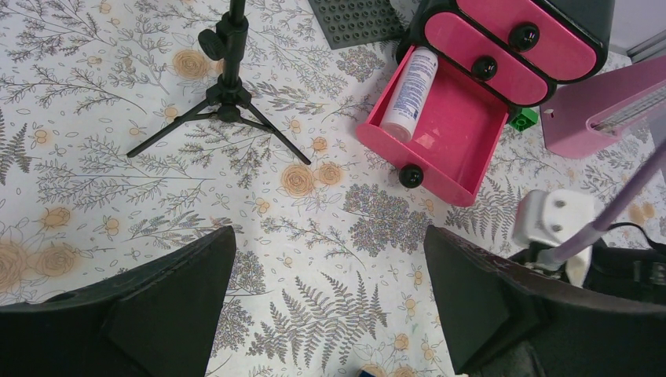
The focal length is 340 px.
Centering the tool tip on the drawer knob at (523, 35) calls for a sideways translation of 8.0 inches right.
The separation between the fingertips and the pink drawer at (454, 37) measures 14.4 inches.
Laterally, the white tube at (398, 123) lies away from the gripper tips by 3.1 inches right.
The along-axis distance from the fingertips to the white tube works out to 9.5 inches.
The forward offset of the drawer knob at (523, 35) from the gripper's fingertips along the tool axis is 10.8 inches.
